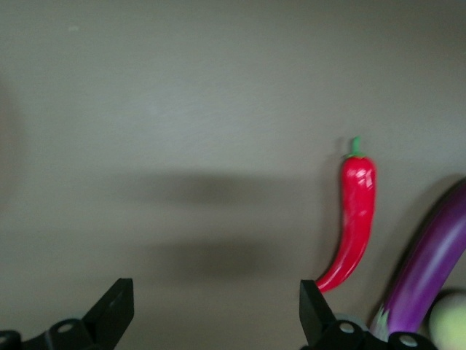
Does the end effector need a leftward or rightward shift to align with the purple eggplant near (439, 248)? right
how far is the red chili pepper near (358, 169) in front of gripper along the direction its pointing about 10.9 centimetres
need to line up on the red chili pepper near (358, 169), how much each way right: 12.7 centimetres / up: 6.1 centimetres
